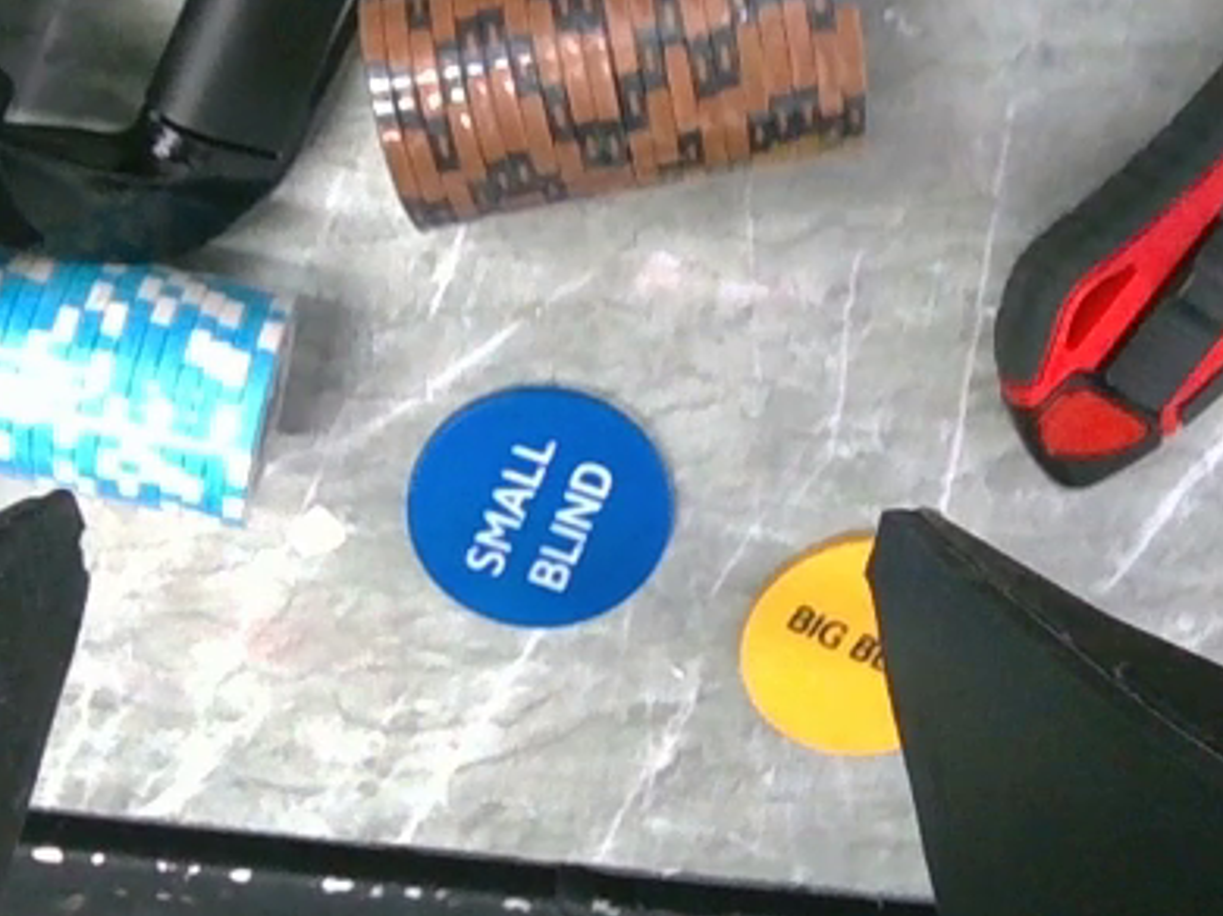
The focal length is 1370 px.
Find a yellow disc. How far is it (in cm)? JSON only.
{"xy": [823, 644], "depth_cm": 26.1}
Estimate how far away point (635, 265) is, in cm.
23.8
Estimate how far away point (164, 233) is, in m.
0.22
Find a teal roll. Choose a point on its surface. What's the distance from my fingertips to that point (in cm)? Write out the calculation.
Where the fingertips would meet: at (470, 526), depth: about 14.9 cm
Teal roll: at (48, 381), depth: about 20.5 cm
Ahead = object depth - fingertip depth = 20.5 - 14.9 = 5.6 cm
Right of the fingertips: about -6.6 cm
Down from the fingertips: about -1.5 cm
Straight-line distance = sqrt(ahead^2 + right^2 + down^2) = sqrt(5.6^2 + (-6.6)^2 + (-1.5)^2) = 8.8 cm
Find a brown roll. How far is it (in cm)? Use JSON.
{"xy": [619, 54], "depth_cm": 18.6}
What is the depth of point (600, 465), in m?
0.25
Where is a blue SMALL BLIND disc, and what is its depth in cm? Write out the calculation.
Position in the image: (537, 503)
Edges: (406, 506), (675, 506)
Span in pixels = 675 - 406 = 269 px
Physical span: about 5.0 cm
Depth = focal length * physical span / span in pixels = 1370 * 5.0 / 269 = 25.5 cm
